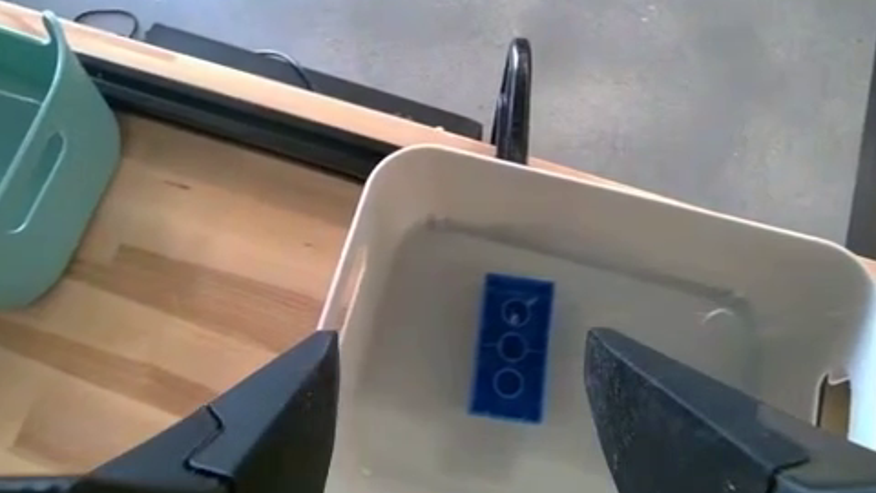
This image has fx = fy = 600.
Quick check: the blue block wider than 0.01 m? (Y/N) Y
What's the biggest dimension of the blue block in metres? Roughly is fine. roughly 0.07 m
